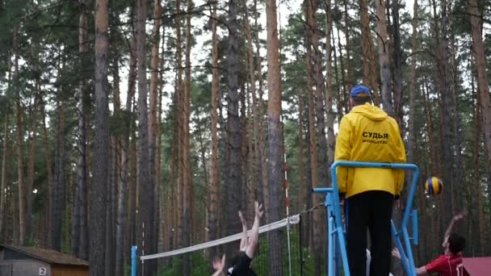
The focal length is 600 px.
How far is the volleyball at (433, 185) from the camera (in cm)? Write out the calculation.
Edge pixels: (424, 185), (443, 185)
True size ≈ 17.9 cm
Size in pixels = 443 − 424 = 19 px
Distance = focal length × true size / size in pixels = 600 × 17.9 / 19 = 565.3 cm
